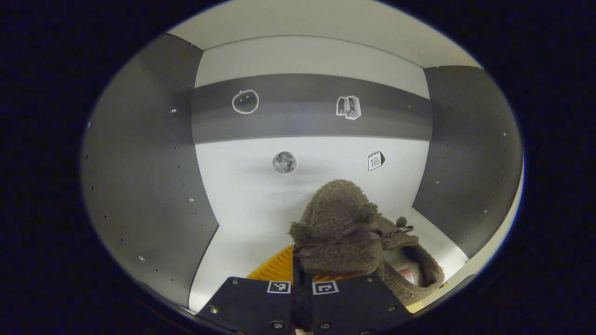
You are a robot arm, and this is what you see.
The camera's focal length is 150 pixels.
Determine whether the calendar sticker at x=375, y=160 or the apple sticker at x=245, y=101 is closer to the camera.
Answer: The apple sticker
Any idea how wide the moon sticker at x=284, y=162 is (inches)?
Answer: Approx. 1.6 inches
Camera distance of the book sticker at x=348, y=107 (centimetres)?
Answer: Approx. 21.5 centimetres
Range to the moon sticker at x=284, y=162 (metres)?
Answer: Approx. 0.236 metres
